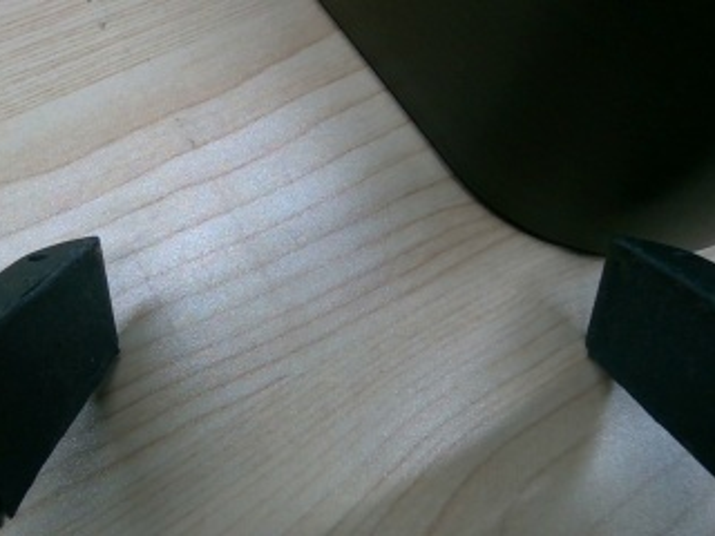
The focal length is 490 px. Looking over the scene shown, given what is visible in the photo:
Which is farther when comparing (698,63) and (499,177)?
(499,177)

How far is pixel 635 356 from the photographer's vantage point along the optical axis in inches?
3.11

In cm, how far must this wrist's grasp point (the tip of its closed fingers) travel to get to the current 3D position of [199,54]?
7.0

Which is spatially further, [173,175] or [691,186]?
[173,175]

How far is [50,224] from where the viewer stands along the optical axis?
9.9 cm

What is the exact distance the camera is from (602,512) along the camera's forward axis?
3.52 inches

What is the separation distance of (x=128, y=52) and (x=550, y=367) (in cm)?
12.4

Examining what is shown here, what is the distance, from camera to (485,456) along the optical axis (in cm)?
9.1

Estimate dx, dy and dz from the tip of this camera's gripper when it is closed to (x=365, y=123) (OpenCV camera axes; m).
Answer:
(0.001, -0.037, 0.005)

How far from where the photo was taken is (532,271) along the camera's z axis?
0.349 ft

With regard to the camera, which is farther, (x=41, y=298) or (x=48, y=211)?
(x=48, y=211)

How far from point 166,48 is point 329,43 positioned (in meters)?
0.042

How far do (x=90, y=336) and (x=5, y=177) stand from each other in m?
0.057

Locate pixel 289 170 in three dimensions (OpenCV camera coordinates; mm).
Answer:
(-16, -22, 110)

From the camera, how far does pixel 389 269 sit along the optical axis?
10.3 cm

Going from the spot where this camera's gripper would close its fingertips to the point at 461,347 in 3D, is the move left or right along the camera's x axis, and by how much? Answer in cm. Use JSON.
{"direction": "right", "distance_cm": 2.0}

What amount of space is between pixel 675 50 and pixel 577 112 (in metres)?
0.016

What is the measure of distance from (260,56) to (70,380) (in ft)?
0.299

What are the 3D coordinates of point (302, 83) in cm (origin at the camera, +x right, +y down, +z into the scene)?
(-1.4, -4.6, 12.0)

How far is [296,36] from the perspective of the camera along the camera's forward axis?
126 millimetres

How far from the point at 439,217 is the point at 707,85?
0.052 metres

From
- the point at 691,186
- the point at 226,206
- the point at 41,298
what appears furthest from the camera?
the point at 226,206

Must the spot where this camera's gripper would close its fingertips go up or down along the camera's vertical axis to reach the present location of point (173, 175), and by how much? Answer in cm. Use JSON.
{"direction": "up", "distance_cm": 2.3}

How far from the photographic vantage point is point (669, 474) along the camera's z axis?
93 mm

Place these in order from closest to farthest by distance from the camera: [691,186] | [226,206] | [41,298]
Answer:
[41,298], [691,186], [226,206]

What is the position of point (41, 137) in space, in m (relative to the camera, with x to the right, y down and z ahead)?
(-0.074, -0.031, 0.107)

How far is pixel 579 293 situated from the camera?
105mm
